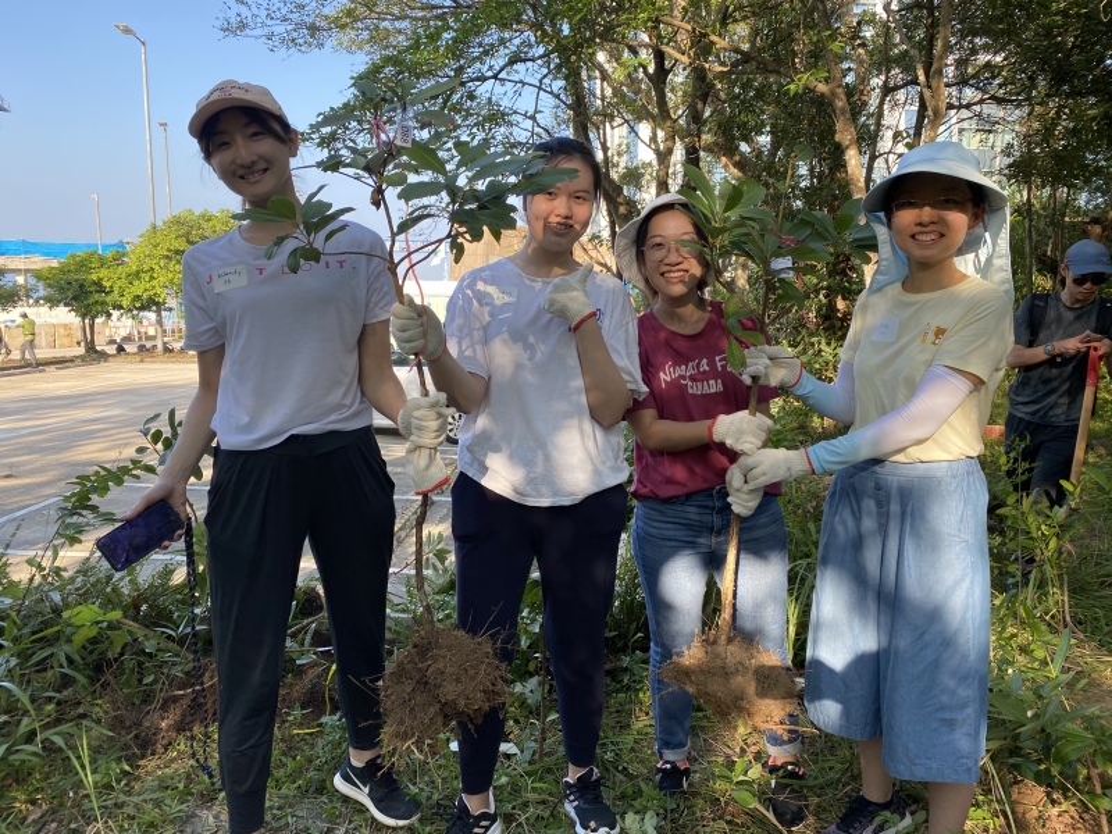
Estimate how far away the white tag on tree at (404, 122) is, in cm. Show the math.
Edge pixels: (405, 103), (398, 146)
True size ≈ 8.6 cm
Apparent size = √((405 − 398)² + (146 − 103)²) = 44 px
Focal length ≈ 760 px
Distance from the camera = focal length × true size ÷ apparent size = 760 × 8.6 ÷ 44 = 148.5 cm
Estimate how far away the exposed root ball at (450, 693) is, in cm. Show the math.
Edge pixels: (423, 626), (423, 751)
True size ≈ 26.5 cm
Apparent size = 751 − 626 = 125 px
Distance from the camera = focal length × true size ÷ apparent size = 760 × 26.5 ÷ 125 = 161.1 cm
